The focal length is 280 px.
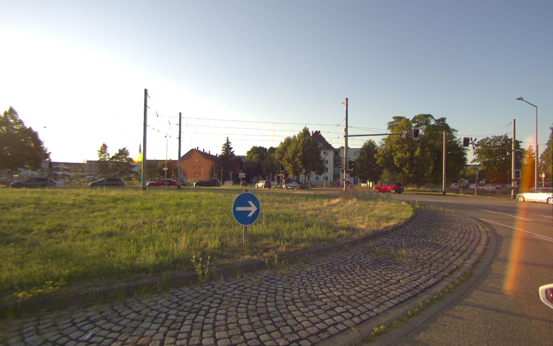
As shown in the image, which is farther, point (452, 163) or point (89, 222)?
point (452, 163)

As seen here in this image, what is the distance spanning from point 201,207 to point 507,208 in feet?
54.8

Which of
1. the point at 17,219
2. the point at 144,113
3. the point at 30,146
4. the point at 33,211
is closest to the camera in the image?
the point at 17,219

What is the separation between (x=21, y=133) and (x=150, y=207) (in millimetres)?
66109

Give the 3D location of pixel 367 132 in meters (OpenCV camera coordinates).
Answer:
(8.47, -3.88, 26.93)

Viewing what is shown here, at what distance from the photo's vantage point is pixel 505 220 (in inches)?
420

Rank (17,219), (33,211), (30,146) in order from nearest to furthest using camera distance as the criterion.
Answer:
(17,219) → (33,211) → (30,146)

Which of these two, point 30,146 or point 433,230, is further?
point 30,146

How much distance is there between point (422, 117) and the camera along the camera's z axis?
49801mm

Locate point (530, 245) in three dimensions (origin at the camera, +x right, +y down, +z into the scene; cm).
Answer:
(579, 155, 651)

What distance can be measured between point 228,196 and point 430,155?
44.7 meters

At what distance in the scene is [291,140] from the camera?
59098mm

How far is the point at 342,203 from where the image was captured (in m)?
13.2

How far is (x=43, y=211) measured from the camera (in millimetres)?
8374

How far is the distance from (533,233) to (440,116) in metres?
49.6

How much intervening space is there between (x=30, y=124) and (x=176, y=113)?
151ft

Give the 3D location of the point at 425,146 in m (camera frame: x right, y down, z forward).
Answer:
(27.24, -5.00, 52.43)

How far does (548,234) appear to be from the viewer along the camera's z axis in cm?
810

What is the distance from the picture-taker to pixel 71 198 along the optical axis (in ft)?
37.4

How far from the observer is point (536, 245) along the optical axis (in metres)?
6.53

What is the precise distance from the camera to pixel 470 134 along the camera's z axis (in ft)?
100

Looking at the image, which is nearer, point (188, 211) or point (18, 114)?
point (188, 211)

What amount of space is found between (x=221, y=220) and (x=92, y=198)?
25.1 feet
